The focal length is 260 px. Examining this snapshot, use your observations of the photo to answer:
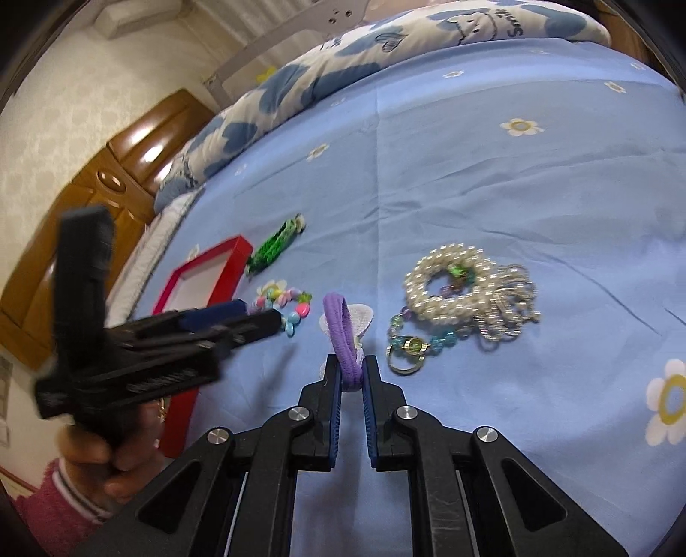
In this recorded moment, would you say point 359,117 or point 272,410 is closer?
point 272,410

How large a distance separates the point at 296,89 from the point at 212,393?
0.851 meters

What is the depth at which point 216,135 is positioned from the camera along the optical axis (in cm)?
75.8

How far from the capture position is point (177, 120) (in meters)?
1.071

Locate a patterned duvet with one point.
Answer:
(343, 69)

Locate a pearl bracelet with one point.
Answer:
[455, 279]

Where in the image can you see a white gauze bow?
(358, 319)

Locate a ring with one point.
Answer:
(407,347)

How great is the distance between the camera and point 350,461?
5.00 inches

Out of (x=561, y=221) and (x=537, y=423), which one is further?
(x=561, y=221)

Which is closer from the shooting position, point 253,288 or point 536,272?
point 536,272

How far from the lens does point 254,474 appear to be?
0.051 m

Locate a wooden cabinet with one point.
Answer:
[103,189]

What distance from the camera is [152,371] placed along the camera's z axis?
3.62 inches

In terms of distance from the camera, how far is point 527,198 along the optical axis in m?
0.163

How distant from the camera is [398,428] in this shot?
75 millimetres

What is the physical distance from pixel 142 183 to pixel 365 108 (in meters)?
1.147

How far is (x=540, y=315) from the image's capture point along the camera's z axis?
11.9 centimetres

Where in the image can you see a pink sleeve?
(51, 516)

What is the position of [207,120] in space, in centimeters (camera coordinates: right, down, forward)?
(-91.4, -113.3, 126.0)

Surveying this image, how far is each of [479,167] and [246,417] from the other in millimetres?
298

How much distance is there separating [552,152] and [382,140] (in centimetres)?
22.5

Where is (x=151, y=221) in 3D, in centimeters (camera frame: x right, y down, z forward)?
(-91.5, -34.2, 94.1)
